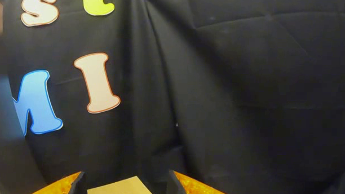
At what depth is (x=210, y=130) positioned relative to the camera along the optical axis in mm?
360

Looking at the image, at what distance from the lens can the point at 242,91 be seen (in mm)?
309

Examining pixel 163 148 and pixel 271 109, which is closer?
pixel 271 109

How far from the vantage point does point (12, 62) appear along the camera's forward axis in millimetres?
229

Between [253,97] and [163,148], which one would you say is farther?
[163,148]

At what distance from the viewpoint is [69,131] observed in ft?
1.030

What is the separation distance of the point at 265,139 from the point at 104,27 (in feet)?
1.373

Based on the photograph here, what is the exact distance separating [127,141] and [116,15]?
33.5 centimetres

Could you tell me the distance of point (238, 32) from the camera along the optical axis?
280mm

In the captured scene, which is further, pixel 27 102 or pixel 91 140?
pixel 91 140

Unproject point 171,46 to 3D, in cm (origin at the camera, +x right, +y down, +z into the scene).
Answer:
(0.1, -12.0, 37.2)

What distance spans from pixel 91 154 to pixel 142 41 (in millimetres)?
310

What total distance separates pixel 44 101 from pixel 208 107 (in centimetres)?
31.7

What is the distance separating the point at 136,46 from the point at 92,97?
16.2cm

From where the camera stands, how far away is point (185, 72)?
14.47 inches

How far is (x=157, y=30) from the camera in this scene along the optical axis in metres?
0.380

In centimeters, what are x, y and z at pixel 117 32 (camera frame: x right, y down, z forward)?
(-11.7, -16.7, 37.0)

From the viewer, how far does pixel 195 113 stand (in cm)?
37.2

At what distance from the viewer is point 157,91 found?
0.399m

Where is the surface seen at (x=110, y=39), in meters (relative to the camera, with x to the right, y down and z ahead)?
(-0.131, -0.147, 0.361)

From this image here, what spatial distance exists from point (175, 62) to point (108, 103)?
17.1 cm
